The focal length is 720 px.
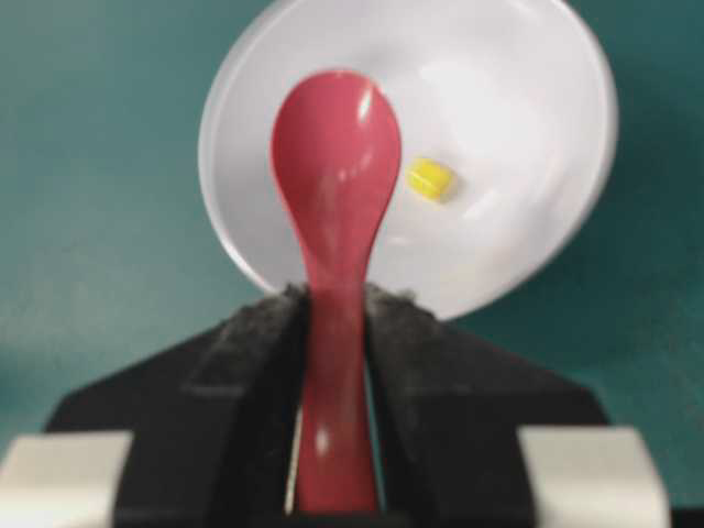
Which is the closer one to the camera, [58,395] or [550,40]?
[550,40]

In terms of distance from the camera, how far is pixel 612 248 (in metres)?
0.30

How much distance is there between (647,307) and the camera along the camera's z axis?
28.9 centimetres

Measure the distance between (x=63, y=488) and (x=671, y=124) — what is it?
0.30 metres

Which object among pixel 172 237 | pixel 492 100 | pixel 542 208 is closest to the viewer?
pixel 542 208

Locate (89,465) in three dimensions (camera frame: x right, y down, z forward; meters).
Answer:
(-0.026, 0.019, 0.072)

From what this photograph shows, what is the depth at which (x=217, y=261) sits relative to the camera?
1.120 ft

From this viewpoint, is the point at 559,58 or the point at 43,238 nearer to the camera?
the point at 559,58

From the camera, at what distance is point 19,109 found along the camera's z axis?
0.39m

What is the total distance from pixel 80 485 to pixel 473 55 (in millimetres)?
275

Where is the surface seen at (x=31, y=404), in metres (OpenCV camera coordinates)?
(-0.153, 0.063, 0.345)

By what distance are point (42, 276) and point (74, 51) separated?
12.9 cm

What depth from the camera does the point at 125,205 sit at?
0.36m

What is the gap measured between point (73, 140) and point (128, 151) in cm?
3.5

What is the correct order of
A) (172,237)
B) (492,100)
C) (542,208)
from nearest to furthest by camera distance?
(542,208) < (492,100) < (172,237)

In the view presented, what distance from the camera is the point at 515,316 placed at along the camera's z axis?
11.89 inches

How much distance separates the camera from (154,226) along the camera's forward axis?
354 millimetres

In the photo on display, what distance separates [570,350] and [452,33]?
0.14 m

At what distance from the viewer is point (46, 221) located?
1.213 feet

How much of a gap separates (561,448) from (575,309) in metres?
0.23

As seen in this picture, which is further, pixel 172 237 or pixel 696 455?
pixel 172 237

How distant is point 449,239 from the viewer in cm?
30.1

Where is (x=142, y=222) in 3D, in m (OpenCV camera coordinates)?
(-0.102, -0.026, 0.356)
